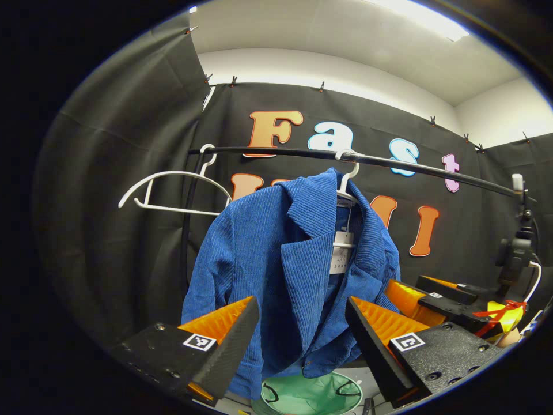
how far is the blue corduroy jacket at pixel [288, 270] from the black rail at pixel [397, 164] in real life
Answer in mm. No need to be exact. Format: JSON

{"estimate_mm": 262}

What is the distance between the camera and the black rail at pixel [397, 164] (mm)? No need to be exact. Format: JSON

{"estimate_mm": 258}

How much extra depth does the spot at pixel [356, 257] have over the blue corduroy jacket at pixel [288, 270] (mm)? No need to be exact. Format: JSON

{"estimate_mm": 80}

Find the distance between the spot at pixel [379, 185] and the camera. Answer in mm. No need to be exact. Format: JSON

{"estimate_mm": 726}

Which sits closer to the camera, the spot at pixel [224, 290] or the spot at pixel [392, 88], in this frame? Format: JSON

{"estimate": "spot at pixel [224, 290]"}

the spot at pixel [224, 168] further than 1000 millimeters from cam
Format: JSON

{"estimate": false}

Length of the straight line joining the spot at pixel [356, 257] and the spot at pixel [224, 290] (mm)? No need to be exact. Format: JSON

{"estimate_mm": 216}

